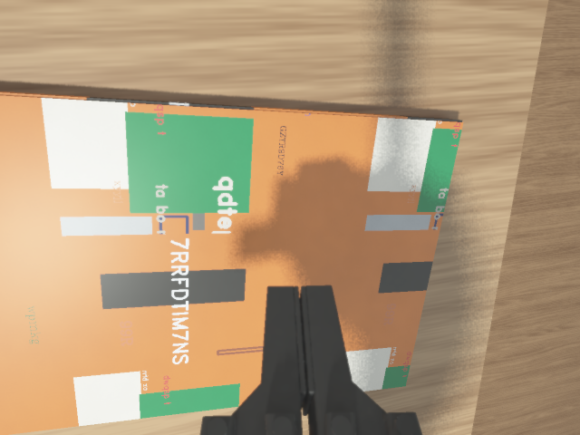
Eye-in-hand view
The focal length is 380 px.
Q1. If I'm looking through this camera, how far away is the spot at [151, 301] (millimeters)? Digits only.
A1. 178

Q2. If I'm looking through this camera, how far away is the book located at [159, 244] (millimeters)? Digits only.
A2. 170

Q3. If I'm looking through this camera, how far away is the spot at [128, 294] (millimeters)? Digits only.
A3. 174

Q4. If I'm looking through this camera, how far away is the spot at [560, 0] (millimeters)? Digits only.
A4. 1127

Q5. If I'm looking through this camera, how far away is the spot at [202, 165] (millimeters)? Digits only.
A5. 164

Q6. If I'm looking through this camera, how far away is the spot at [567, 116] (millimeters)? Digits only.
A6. 1264

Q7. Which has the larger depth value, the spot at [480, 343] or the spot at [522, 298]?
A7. spot at [522, 298]

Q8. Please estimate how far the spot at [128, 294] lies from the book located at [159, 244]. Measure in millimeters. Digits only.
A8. 28

